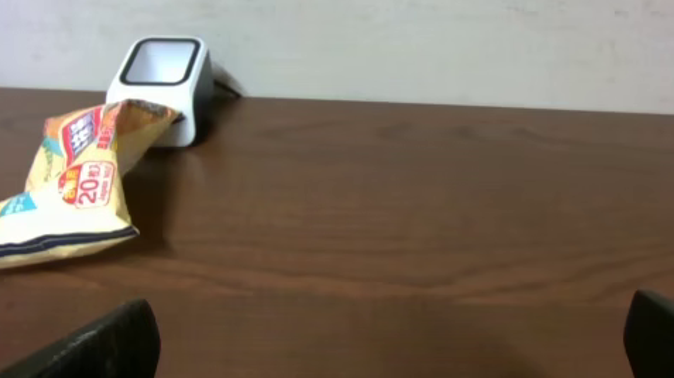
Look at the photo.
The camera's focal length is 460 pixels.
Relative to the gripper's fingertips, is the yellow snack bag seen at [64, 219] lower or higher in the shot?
Higher.
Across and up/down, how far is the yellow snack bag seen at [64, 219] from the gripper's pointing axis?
21.4 cm left; 8.2 cm down.
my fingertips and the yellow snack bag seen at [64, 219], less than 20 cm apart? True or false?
False.
